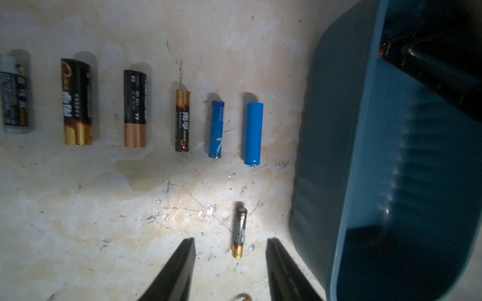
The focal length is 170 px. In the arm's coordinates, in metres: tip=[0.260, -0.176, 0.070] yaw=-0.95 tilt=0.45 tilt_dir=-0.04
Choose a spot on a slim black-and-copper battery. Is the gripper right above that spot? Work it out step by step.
Slim black-and-copper battery: at (241, 212)
Where the gripper would land: (216, 203)
Gap right in the image ~ 0.021 m
Gap up in the image ~ -0.007 m
Image right, in the arm's axes = (cos(yaw), sin(yaw)) = (cos(-0.95), sin(-0.95)) = (0.582, -0.813)
Image up, in the arm's axes = (-sin(yaw), cos(yaw)) = (0.813, 0.582)
Move = gap right * image right + gap up * image up = 0.021 * (0.582, -0.813) + (-0.007) * (0.813, 0.582) = (0.007, -0.021) m
Goal = tip + move = (0.260, -0.176) + (0.007, -0.021) = (0.267, -0.197) m
Length of the move = sqrt(0.007**2 + (-0.021)**2) = 0.022 m
Lined up (within 0.02 m)? 0.022 >= 0.02, so no
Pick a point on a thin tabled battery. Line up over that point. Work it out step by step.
Thin tabled battery: at (134, 77)
Where the gripper would land: (216, 203)
Gap right in the image ~ -0.055 m
Gap up in the image ~ 0.093 m
Image right, in the arm's axes = (cos(yaw), sin(yaw)) = (cos(-0.95), sin(-0.95)) = (0.582, -0.813)
Image up, in the arm's axes = (-sin(yaw), cos(yaw)) = (0.813, 0.582)
Move = gap right * image right + gap up * image up = -0.055 * (0.582, -0.813) + 0.093 * (0.813, 0.582) = (0.044, 0.099) m
Goal = tip + move = (0.260, -0.176) + (0.044, 0.099) = (0.304, -0.077) m
Length of the move = sqrt(0.044**2 + 0.099**2) = 0.108 m
Lined up already (within 0.02 m)? 0.108 >= 0.02, so no
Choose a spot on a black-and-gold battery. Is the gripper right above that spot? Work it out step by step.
Black-and-gold battery: at (76, 69)
Where the gripper would land: (216, 203)
Gap right in the image ~ -0.087 m
Gap up in the image ~ 0.095 m
Image right, in the arm's axes = (cos(yaw), sin(yaw)) = (cos(-0.95), sin(-0.95)) = (0.582, -0.813)
Image up, in the arm's axes = (-sin(yaw), cos(yaw)) = (0.813, 0.582)
Move = gap right * image right + gap up * image up = -0.087 * (0.582, -0.813) + 0.095 * (0.813, 0.582) = (0.027, 0.126) m
Goal = tip + move = (0.260, -0.176) + (0.027, 0.126) = (0.287, -0.050) m
Length of the move = sqrt(0.027**2 + 0.126**2) = 0.129 m
Lined up (within 0.02 m)? 0.129 >= 0.02, so no
